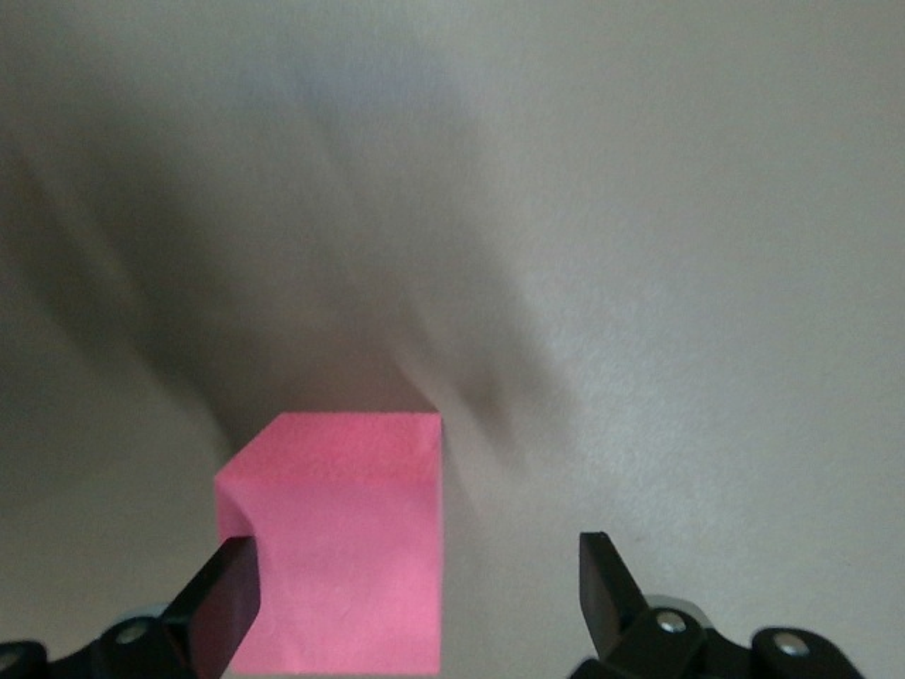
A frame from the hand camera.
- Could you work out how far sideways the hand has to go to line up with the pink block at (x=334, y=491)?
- left 2.1 centimeters
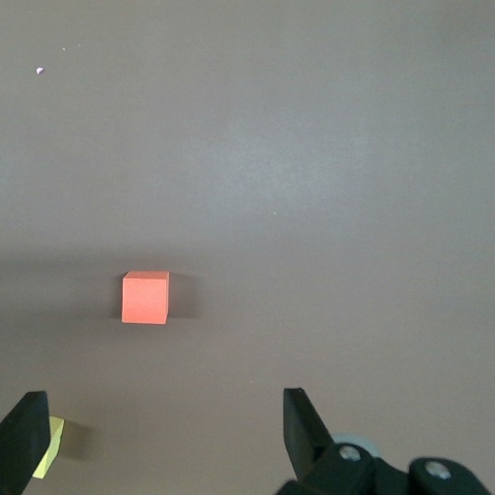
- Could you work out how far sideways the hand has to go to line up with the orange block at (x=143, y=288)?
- left 5.2 centimeters
